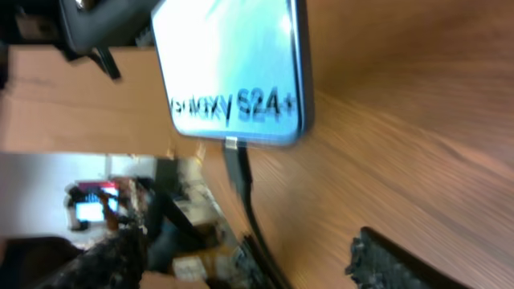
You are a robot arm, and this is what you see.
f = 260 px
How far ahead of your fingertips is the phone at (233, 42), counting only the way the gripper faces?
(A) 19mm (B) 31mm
A
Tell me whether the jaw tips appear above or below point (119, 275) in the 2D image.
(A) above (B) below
A
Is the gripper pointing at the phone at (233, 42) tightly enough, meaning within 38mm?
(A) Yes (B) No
B
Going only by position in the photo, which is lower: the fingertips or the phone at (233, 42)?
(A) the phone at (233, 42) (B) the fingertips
B
